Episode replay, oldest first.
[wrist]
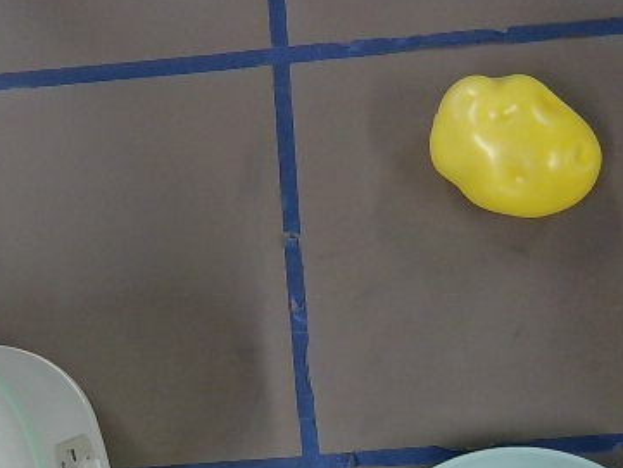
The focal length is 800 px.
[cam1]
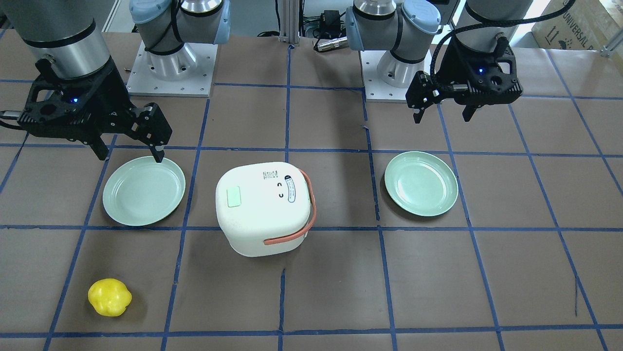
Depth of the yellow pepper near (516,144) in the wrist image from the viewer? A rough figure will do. 0.42 meters
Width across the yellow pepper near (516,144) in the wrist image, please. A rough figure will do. 0.09 meters
